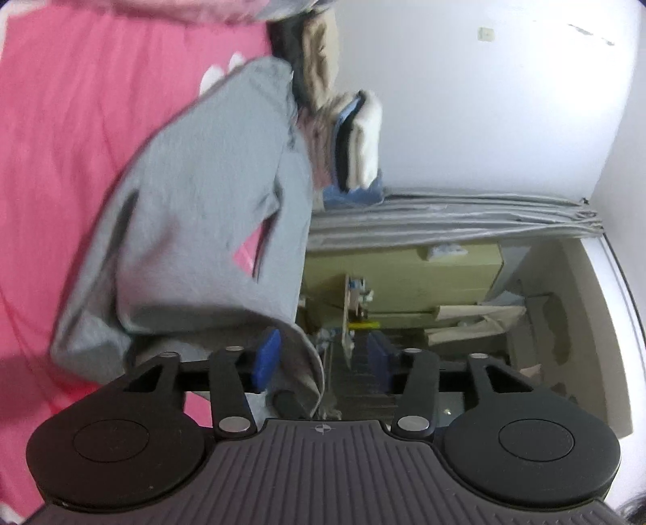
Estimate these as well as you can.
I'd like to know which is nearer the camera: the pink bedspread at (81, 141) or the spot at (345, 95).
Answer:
The pink bedspread at (81, 141)
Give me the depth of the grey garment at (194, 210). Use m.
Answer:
About 0.305 m
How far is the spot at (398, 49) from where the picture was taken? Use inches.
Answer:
About 48.4 in
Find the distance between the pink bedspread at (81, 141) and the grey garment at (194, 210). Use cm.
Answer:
About 16.4 cm
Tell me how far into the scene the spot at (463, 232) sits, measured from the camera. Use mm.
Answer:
About 1795 mm
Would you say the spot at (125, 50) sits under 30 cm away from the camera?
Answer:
Yes
